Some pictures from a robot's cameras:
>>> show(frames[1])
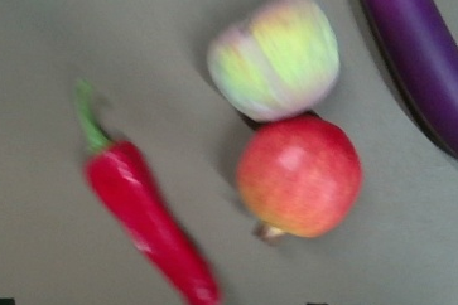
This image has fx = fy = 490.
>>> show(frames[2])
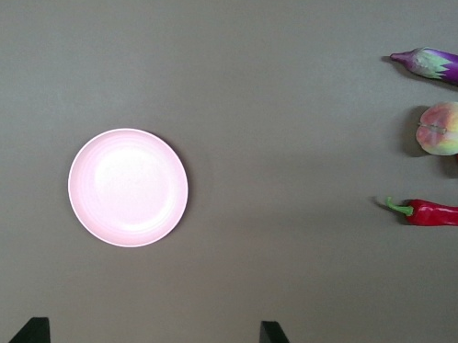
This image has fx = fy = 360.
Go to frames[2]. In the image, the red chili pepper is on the right.
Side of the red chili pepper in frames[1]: left.
